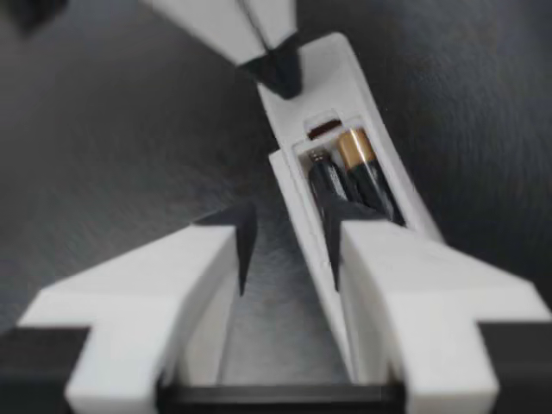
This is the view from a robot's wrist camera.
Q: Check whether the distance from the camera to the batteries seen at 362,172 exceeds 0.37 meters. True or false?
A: false
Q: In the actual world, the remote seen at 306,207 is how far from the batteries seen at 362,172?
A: Just about 0.027 meters.
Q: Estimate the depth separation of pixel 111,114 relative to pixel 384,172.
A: 0.091 meters more distance.
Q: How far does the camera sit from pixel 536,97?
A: I'd estimate 0.234 meters.
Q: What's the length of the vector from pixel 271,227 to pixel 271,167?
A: 0.030 meters or so.
